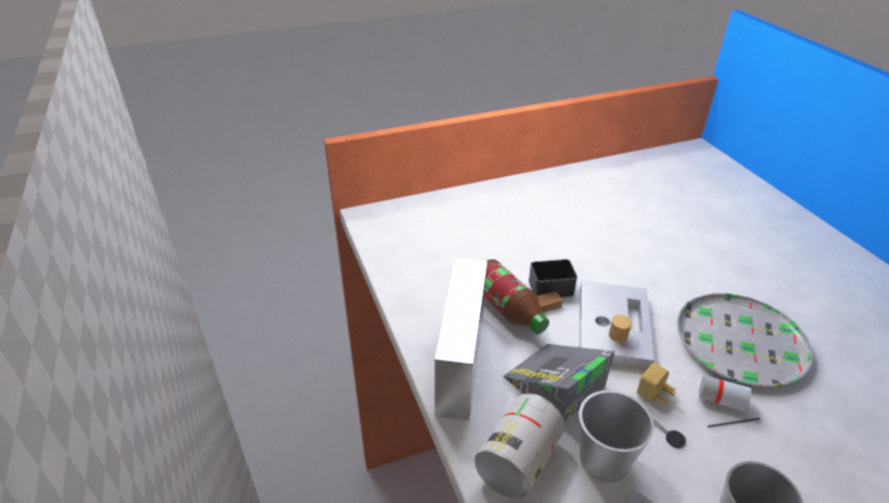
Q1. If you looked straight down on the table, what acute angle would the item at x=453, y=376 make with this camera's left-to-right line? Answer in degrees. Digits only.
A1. 82

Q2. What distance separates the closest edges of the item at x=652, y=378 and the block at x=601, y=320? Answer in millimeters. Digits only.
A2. 16

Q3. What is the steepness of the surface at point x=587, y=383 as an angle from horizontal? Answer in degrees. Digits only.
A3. 90

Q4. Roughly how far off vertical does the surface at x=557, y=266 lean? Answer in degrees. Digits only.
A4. 0

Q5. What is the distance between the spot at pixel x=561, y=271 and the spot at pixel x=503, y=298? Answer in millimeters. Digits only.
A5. 160

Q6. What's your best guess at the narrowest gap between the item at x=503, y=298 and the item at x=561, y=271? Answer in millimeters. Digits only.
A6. 25

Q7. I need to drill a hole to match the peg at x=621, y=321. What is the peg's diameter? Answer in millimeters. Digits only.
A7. 29

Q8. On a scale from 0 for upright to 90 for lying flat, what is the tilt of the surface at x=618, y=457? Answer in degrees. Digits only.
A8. 9

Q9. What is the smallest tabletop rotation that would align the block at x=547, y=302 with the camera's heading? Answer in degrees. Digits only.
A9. 70

